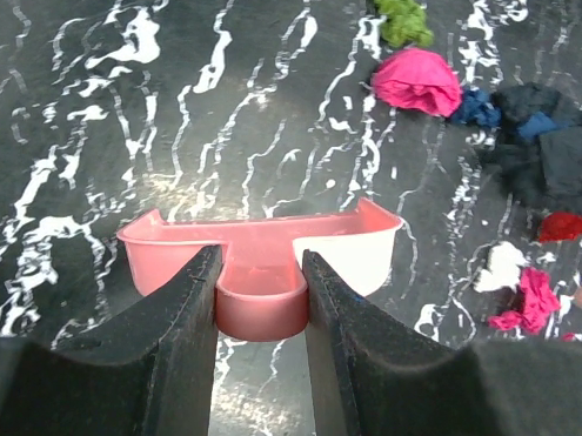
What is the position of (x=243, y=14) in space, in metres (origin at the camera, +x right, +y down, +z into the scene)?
(-0.036, -0.154, 0.342)

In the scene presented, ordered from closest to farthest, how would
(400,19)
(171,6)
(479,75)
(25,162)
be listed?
1. (25,162)
2. (171,6)
3. (400,19)
4. (479,75)

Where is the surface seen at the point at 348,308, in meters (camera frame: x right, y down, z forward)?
(0.012, 0.018, 0.096)

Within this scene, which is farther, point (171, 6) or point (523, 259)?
point (523, 259)

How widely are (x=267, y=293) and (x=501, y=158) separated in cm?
36.5

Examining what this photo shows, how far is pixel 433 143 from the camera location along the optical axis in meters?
0.40

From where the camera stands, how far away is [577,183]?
0.42 m

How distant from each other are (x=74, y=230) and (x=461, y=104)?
0.32m

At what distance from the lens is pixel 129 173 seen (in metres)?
0.31

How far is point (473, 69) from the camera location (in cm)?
42.1

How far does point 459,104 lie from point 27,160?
33.2 centimetres

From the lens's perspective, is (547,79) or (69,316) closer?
(69,316)

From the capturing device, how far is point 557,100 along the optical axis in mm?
451

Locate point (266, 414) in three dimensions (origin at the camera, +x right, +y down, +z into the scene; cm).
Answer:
(-1.8, 14.3, 33.7)

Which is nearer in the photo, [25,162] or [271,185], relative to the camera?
[25,162]

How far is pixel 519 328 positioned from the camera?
16.84 inches

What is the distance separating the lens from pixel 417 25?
0.38 meters

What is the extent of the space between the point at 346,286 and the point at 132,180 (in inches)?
9.25

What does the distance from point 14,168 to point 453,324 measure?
357 millimetres

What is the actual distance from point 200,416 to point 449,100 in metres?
0.34

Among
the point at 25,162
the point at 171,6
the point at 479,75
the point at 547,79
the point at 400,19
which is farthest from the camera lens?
the point at 547,79

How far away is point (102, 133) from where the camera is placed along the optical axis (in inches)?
11.86

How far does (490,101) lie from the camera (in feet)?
1.40
